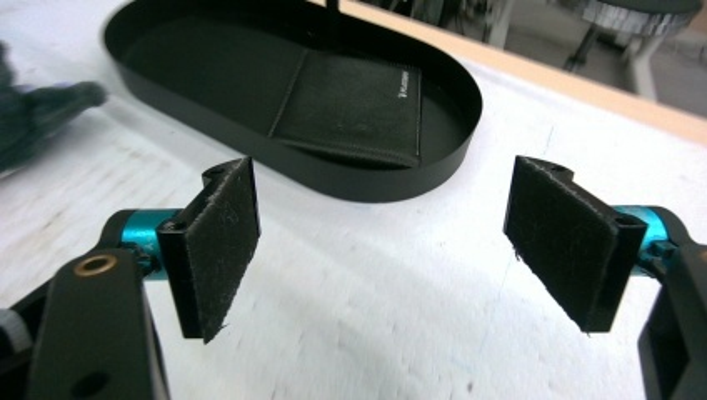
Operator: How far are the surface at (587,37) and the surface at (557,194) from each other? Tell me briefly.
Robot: ~105.2cm
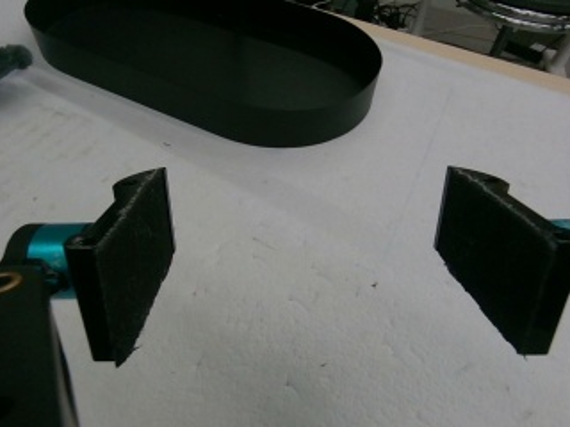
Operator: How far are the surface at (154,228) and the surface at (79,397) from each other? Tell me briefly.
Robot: ~9.3cm
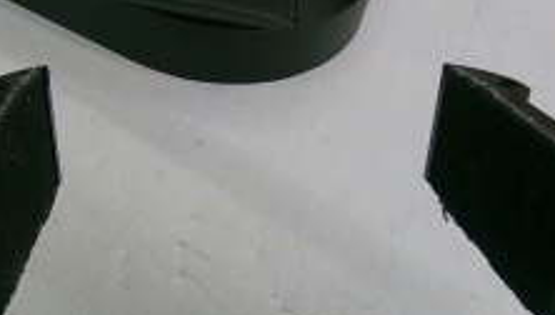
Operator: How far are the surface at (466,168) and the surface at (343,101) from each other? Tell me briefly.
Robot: ~13.2cm
